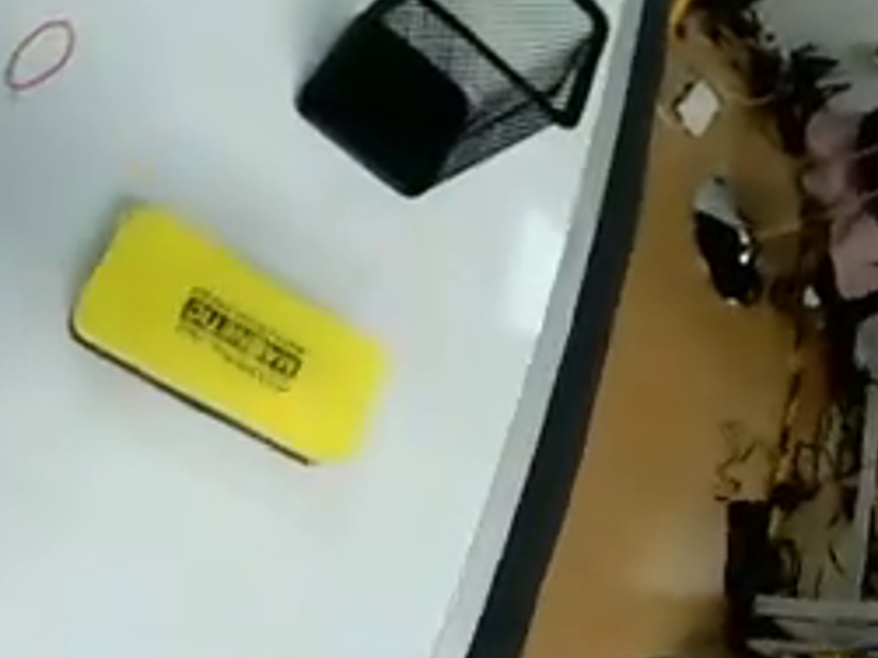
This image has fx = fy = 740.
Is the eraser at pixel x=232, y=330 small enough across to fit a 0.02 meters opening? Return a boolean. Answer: False
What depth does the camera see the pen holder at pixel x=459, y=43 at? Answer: Around 0.231 meters
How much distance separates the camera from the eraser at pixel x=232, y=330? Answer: Around 0.245 meters
